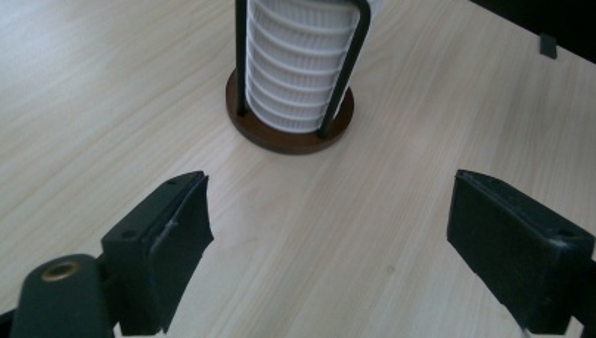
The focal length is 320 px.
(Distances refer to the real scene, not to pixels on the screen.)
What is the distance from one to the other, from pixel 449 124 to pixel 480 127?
0.109ft

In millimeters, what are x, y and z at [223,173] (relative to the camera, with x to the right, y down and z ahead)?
(-54, 3, 232)

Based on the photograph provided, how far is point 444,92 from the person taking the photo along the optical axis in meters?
0.32

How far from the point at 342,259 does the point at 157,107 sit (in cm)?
18.1

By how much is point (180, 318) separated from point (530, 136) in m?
0.34

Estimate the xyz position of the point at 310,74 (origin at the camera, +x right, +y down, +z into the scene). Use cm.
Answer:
(0.8, -5.7, 19.4)

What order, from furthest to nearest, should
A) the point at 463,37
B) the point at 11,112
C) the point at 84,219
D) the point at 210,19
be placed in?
the point at 463,37
the point at 210,19
the point at 11,112
the point at 84,219

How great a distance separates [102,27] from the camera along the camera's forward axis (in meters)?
0.28

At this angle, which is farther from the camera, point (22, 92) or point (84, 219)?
point (22, 92)

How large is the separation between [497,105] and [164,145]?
321 millimetres

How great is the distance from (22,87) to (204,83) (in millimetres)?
131

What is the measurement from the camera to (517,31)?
0.41 meters

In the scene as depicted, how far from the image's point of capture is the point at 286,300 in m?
0.20

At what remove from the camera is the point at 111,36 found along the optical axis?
278 millimetres

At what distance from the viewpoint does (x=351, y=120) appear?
0.916 ft

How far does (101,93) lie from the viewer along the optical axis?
0.810 ft

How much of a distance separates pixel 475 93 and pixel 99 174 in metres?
0.35

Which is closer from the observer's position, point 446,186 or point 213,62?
point 446,186

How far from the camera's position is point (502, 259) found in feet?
0.20

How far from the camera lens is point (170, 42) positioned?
288mm

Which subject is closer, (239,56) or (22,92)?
(239,56)

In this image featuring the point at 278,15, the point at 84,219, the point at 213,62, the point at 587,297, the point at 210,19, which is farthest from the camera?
the point at 210,19

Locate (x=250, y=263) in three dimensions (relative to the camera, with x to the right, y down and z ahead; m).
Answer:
(-0.030, 0.060, 0.203)
